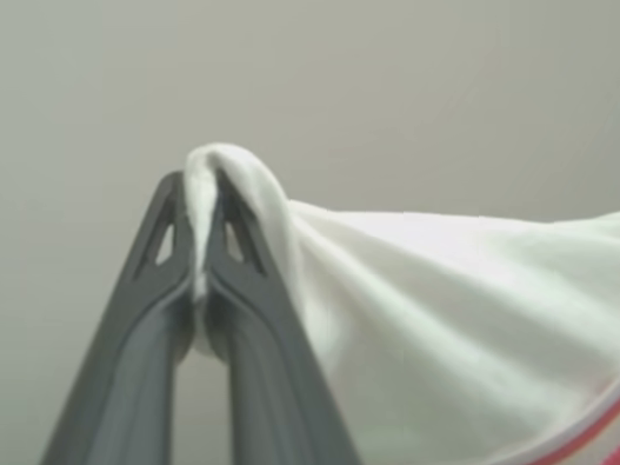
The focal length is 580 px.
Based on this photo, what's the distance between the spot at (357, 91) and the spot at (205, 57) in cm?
12.7
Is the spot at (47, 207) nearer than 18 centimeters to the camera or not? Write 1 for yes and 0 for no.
0
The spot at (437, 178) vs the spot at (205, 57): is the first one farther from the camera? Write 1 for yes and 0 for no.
1
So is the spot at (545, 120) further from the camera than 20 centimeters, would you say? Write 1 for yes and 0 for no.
1
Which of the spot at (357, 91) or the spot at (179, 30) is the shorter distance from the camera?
spot at (179, 30)
